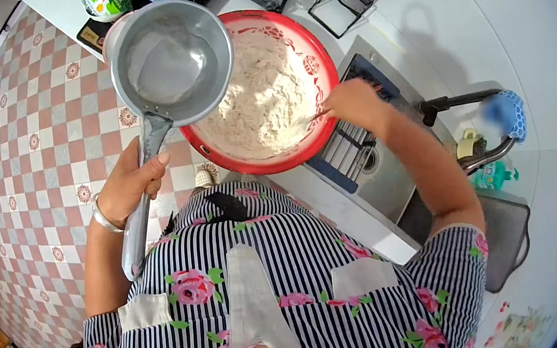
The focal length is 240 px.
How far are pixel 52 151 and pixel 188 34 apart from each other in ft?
5.061

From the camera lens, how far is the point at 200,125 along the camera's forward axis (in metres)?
0.498

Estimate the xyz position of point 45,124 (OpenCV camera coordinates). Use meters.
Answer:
(-2.012, -0.357, 1.299)

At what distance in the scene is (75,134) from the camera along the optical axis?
44.14 inches

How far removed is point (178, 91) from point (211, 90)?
60 mm

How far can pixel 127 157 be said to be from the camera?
0.264 m

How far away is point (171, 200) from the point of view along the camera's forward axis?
4.232ft

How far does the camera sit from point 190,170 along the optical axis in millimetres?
1316

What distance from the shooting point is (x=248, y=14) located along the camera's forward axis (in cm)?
43.2

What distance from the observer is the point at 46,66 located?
99.8 centimetres

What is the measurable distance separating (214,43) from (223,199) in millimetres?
268

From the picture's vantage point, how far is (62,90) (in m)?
1.062

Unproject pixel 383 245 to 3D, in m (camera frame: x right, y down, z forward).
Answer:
(0.349, 0.241, 0.715)

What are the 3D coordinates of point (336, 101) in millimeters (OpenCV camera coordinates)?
(112, -134, 431)

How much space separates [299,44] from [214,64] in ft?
0.784

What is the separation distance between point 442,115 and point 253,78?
726 mm

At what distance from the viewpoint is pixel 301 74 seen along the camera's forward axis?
1.808 ft
